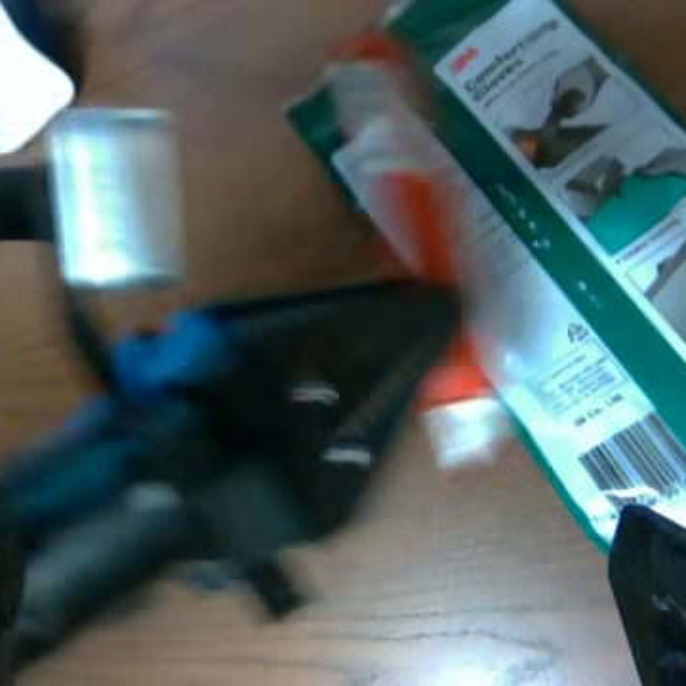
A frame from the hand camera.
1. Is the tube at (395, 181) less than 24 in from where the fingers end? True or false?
true
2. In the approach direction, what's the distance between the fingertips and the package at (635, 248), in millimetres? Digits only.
186
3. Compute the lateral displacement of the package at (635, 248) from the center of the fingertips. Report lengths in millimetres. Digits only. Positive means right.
142
